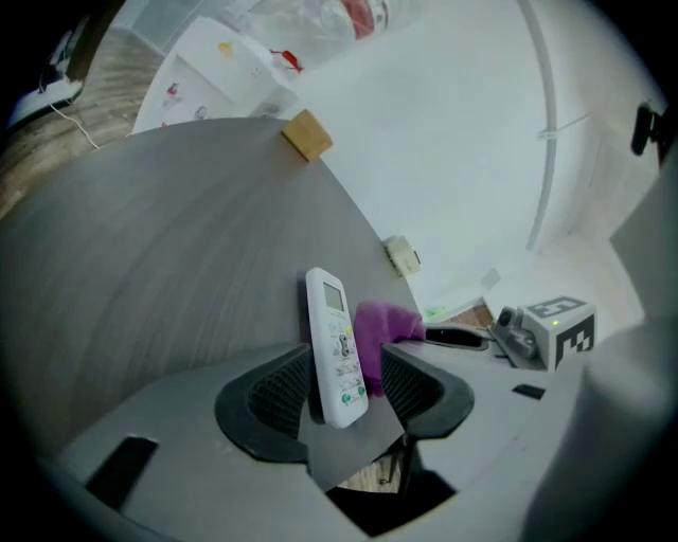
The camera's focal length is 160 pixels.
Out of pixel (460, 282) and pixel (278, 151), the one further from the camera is pixel (460, 282).
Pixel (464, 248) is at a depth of 1035 millimetres.
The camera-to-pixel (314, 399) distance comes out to 106 millimetres.
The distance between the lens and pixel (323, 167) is 517 millimetres.
